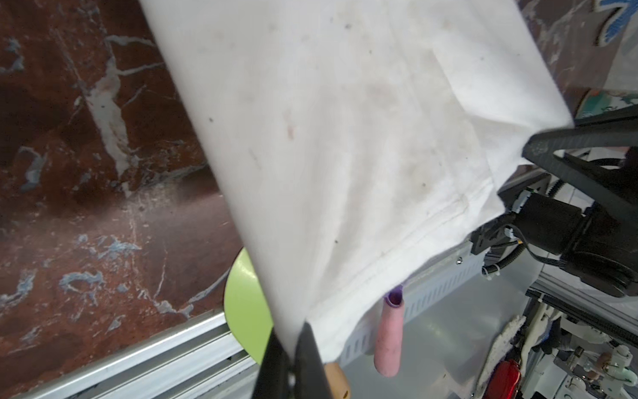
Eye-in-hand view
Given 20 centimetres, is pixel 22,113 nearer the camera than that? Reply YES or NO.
YES
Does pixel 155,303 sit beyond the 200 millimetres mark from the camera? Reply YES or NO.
NO
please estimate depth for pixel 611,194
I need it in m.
~0.195 metres
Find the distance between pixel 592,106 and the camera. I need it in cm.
~46.9 centimetres
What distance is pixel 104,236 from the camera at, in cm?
~12.6 centimetres
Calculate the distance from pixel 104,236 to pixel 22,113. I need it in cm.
~5.6 centimetres
